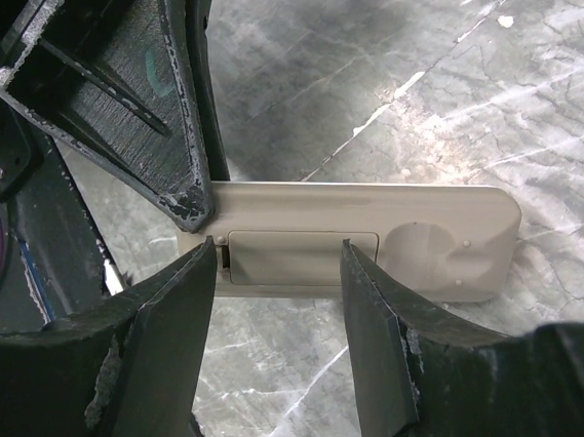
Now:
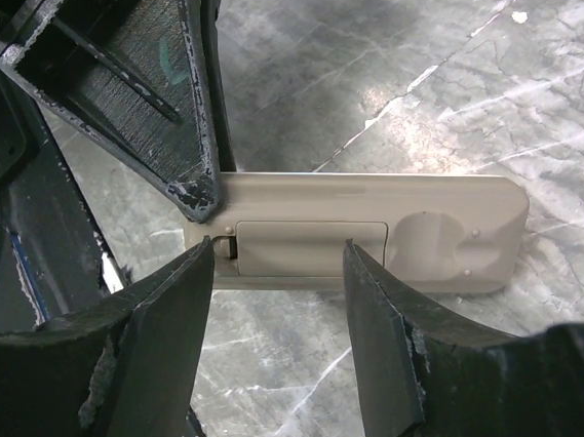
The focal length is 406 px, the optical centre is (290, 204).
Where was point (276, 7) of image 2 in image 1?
[266, 15]
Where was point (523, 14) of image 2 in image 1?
[510, 18]
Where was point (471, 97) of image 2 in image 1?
[458, 104]
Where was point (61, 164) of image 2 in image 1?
[64, 173]
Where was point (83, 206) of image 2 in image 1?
[86, 214]
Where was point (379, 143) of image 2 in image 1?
[367, 150]
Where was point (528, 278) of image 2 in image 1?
[513, 285]
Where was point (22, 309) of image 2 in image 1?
[30, 314]
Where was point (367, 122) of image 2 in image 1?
[356, 130]
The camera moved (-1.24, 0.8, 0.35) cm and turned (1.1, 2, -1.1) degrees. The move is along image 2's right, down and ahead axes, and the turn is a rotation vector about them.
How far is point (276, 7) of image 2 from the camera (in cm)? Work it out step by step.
Same point in image 1: (266, 15)
Lens distortion: small
Without the rotation = (266, 15) rotated by (-1.1, -2, 1.1) degrees = (256, 23)
Parallax in x = 256 − 276 = -20 px
Pixels from centre = 256 − 290 = -34 px
Depth = (focal length × move right − pixels from centre × move ahead) / parallax = (406 × (-1.24) − (-34) × 0.35) / (-20) = (-503.44 − (-11.9)) / (-20) = -491.54 / (-20) = 24.6 cm
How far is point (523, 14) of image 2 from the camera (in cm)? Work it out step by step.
Same point in image 1: (510, 18)
Lens distortion: small
Without the rotation = (510, 18) rotated by (-1.1, -2, 1.1) degrees = (494, 35)
Parallax in x = 494 − 523 = -29 px
Pixels from centre = 494 − 290 = 204 px
Depth = (focal length × move right − pixels from centre × move ahead) / parallax = (406 × (-1.24) − 204 × 0.35) / (-29) = (-503.44 − 71.4) / (-29) = -574.84 / (-29) = 19.8 cm
